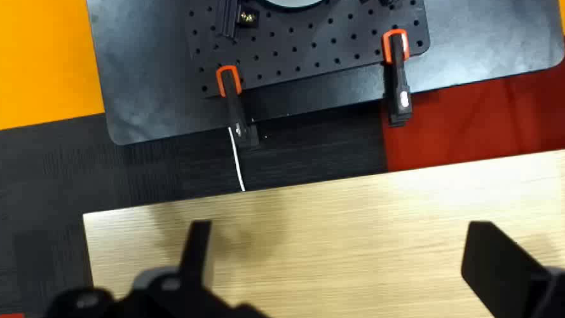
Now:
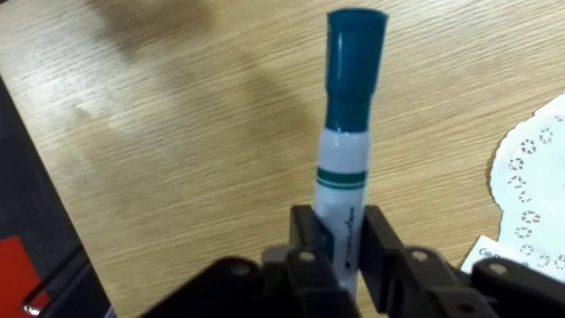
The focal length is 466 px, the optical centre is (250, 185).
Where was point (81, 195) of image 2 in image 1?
out of view
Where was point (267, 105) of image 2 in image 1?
hidden
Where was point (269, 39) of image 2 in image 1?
[260, 274]
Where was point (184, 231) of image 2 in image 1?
out of view
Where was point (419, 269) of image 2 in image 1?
on the gripper
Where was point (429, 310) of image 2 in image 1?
on the gripper
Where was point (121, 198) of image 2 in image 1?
out of view
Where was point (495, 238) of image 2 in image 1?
out of view
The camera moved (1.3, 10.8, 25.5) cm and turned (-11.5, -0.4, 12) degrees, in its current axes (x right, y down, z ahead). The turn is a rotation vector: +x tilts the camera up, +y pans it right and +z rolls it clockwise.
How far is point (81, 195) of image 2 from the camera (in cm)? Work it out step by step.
Same point in image 1: out of view, so can't triangulate
Estimated depth ≈ 45.6 cm
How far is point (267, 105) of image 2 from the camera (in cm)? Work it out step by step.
Same point in image 1: hidden, so can't triangulate
Estimated depth ≈ 40.4 cm
